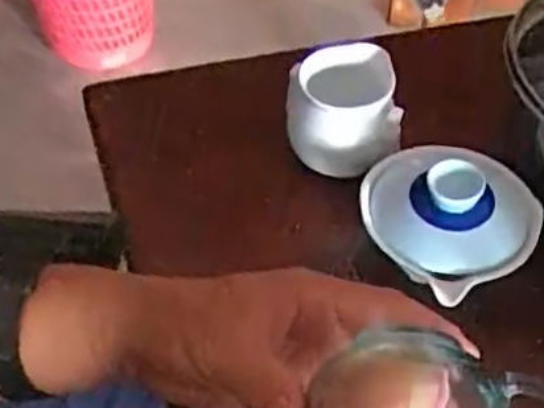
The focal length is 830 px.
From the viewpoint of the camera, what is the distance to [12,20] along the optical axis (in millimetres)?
1590

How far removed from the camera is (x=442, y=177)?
45.9 centimetres

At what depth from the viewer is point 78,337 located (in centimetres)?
41.9

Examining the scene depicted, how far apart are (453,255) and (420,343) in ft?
0.409

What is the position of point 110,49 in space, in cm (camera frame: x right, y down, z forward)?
(-27.5, -26.5, 151.0)

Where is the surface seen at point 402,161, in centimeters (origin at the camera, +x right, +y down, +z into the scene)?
(8.0, -2.6, 50.6)

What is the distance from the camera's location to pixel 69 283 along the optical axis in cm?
42.5

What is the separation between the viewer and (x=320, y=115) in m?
0.497

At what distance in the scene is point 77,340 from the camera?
1.374ft

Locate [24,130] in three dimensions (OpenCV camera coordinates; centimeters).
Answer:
(-44.8, -13.2, 160.4)

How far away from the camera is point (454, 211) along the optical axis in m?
0.454

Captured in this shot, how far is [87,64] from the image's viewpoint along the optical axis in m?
1.513

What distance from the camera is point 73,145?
5.214 ft
